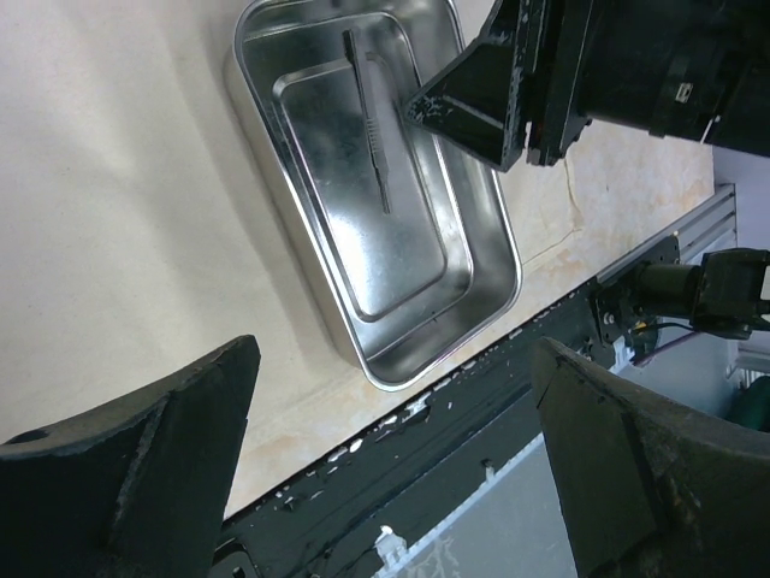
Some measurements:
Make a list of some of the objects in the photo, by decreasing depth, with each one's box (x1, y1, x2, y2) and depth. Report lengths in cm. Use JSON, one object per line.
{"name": "silver metal tray", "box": [226, 0, 521, 390], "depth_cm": 35.3}
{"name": "metal scalpel handle", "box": [343, 28, 391, 214], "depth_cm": 31.6}

